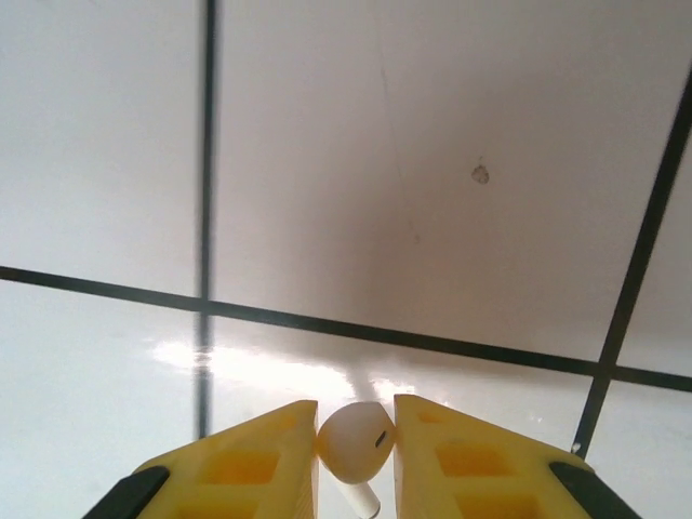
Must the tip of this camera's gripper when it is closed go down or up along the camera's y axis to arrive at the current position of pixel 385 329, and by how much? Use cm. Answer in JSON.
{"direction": "up", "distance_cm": 1.8}

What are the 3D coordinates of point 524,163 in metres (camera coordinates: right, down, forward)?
(0.038, -0.021, 0.090)

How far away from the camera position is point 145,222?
10.6 cm

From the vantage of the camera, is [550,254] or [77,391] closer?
[550,254]

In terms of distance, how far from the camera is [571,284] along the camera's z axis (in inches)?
3.77

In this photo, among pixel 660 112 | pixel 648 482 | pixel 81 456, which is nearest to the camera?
pixel 660 112

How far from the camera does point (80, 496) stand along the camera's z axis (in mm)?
135

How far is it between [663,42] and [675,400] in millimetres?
79

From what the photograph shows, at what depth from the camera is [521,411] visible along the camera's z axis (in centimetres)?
10.6

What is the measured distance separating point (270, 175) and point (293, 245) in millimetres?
17

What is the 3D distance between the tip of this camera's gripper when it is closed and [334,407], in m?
0.021

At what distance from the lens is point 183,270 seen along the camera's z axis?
10.8cm

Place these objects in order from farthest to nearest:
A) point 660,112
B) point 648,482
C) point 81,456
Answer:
point 81,456, point 648,482, point 660,112

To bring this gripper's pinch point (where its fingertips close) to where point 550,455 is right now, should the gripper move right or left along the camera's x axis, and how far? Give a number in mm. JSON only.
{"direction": "right", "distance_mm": 29}

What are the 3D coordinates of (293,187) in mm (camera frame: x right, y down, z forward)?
(-12, -18, 98)

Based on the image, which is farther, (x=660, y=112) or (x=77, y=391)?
(x=77, y=391)

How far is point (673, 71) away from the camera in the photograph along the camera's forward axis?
82 mm

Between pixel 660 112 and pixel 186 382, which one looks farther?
pixel 186 382

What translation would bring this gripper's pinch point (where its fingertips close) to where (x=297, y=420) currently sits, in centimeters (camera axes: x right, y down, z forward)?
(-1.1, -0.5, -1.4)

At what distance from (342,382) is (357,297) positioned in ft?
0.078

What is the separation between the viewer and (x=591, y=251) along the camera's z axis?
93mm

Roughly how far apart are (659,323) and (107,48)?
139 mm

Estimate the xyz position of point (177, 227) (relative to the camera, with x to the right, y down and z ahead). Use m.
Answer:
(-0.041, -0.009, 0.105)

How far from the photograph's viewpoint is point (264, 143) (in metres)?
0.097

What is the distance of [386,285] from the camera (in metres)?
0.102

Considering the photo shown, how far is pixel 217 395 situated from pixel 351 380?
0.124 ft

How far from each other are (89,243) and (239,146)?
49 mm
